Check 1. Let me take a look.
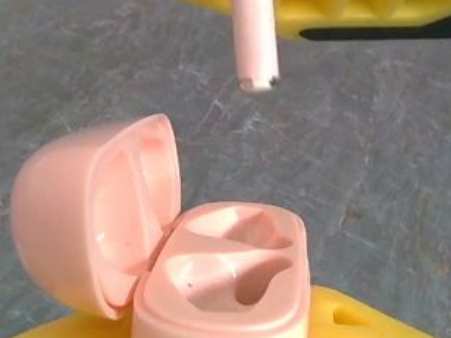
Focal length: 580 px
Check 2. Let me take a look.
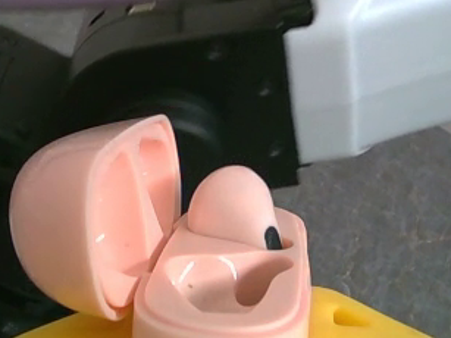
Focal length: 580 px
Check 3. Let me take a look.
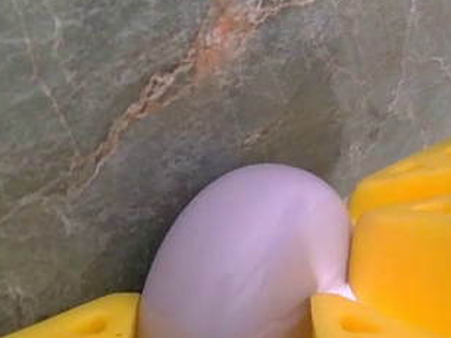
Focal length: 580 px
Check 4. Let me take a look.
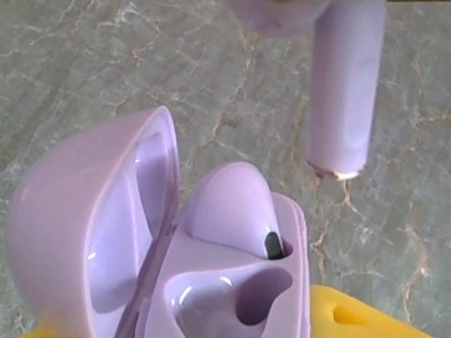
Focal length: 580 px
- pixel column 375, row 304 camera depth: 35.0 centimetres.
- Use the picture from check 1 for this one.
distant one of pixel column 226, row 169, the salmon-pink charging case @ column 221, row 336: Pixel column 226, row 169.
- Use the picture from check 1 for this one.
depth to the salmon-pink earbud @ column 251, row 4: 8.1 centimetres.
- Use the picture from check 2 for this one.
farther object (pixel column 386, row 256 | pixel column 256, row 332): Pixel column 386, row 256.
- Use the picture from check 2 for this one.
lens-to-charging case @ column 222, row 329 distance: 6.4 centimetres.
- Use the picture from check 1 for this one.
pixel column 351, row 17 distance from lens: 10.9 centimetres.
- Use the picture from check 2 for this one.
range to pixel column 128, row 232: 8.3 centimetres.
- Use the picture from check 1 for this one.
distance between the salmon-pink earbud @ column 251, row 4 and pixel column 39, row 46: 38.1 centimetres.
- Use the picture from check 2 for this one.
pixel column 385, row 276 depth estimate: 51.4 centimetres.
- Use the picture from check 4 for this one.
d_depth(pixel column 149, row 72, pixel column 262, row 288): 28.1 centimetres.
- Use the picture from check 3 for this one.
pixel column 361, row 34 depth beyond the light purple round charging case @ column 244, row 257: 4.2 centimetres.
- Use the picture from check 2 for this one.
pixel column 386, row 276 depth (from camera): 51.5 centimetres.
